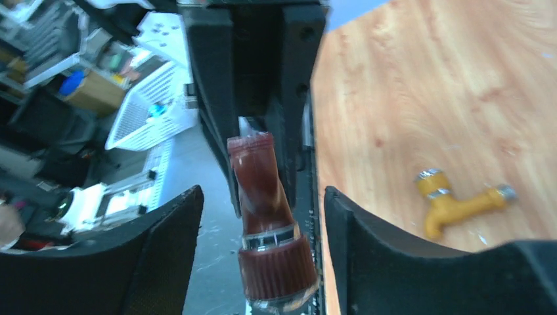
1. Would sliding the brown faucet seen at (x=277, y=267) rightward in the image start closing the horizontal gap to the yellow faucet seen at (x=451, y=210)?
yes
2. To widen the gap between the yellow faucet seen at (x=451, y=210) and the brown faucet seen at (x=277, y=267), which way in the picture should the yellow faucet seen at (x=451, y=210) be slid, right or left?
right
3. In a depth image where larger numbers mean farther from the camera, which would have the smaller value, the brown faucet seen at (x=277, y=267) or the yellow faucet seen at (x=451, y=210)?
the brown faucet
